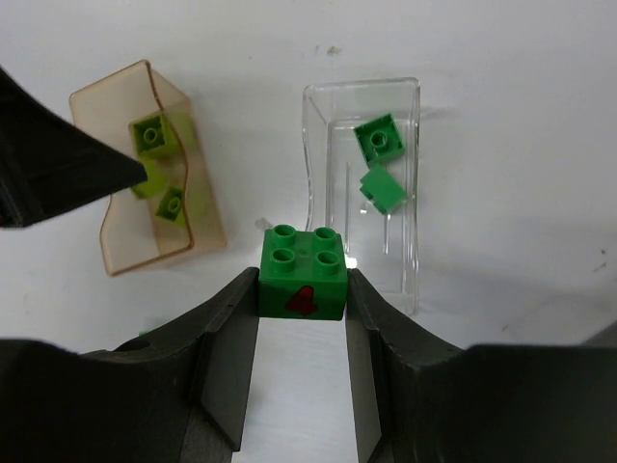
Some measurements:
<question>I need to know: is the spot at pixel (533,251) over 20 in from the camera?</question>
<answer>no</answer>
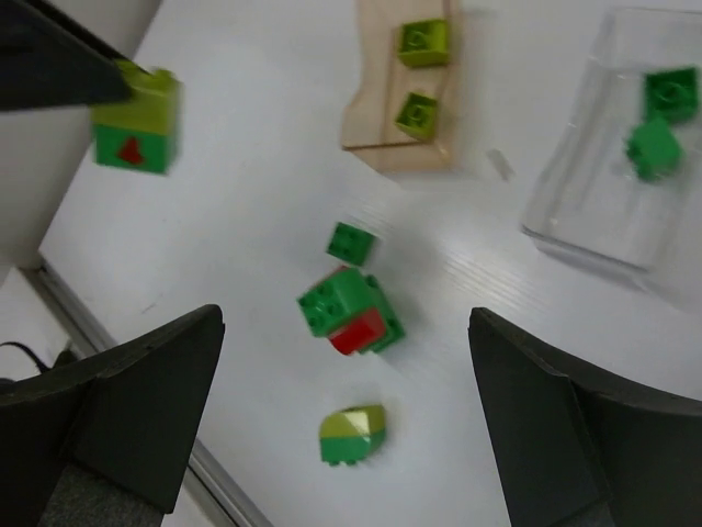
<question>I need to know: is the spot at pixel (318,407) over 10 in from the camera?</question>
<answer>yes</answer>
